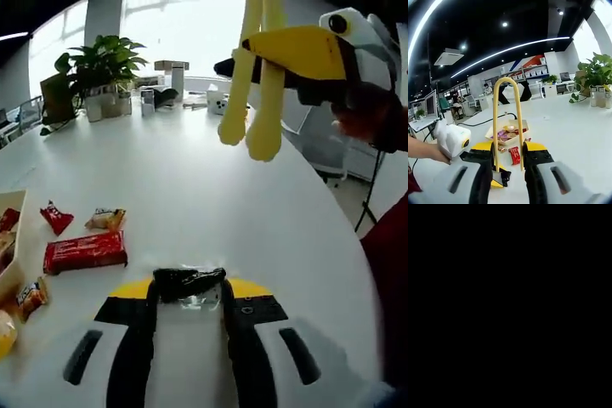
depth reading for the red snack bar at x=85, y=251 (mm): 117
farther from viewpoint the surface at x=71, y=156 vs the white table at x=254, y=196: surface at x=71, y=156
nearest pick (the small dark packet at x=187, y=281, the surface at x=154, y=154): small dark packet at x=187, y=281
estimated depth of the surface at x=189, y=56 (mm): 1591
distance camera to the surface at x=104, y=296 (mm): 105
the surface at x=231, y=166 z distance from camera (mm): 270
